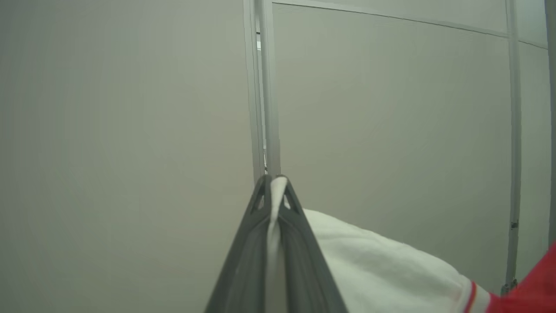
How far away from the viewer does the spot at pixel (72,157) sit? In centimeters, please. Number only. 43.9
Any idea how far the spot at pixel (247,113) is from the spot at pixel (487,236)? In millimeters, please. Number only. 1043
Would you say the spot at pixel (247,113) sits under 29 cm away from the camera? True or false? false
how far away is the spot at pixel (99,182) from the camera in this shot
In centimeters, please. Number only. 45.6
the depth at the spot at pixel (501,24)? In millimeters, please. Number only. 744
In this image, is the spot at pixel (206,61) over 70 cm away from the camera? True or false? false
